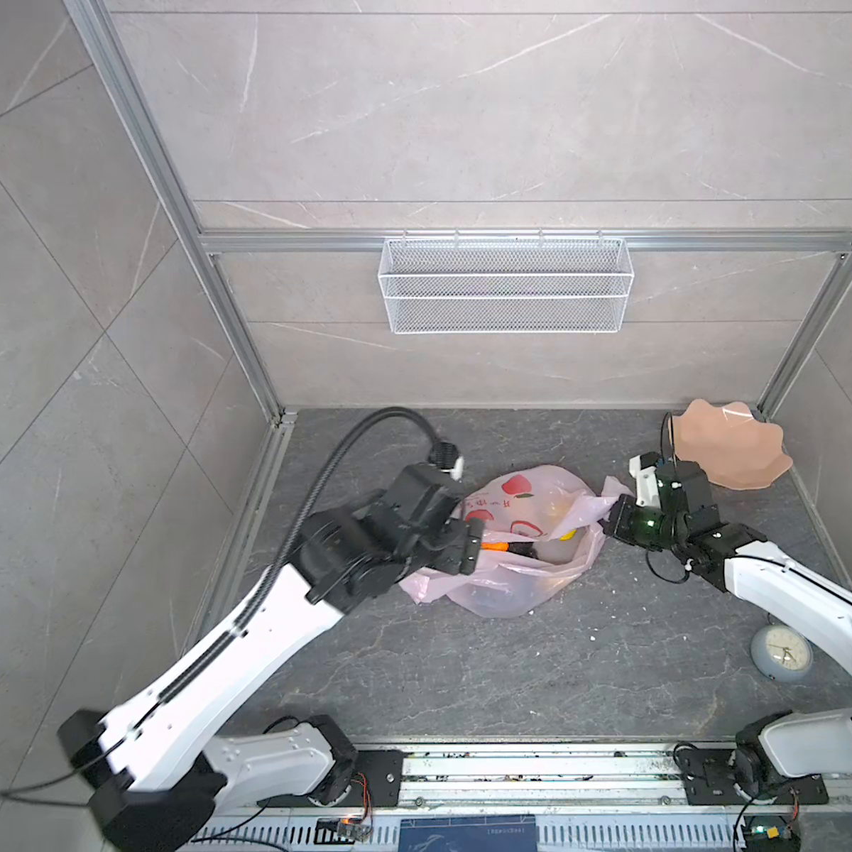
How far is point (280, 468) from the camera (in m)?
1.129
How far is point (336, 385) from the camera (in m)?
1.213
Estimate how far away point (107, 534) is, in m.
0.752
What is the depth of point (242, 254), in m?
0.962
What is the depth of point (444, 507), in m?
0.501
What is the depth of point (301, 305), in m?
1.046
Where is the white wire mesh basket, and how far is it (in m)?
(573, 294), 0.951 m
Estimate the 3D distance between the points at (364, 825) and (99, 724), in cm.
45.5
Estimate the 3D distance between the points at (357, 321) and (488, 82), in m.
0.498
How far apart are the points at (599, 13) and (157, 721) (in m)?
0.939
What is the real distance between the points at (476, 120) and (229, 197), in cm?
44.3
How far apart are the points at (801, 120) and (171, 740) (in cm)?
110.1
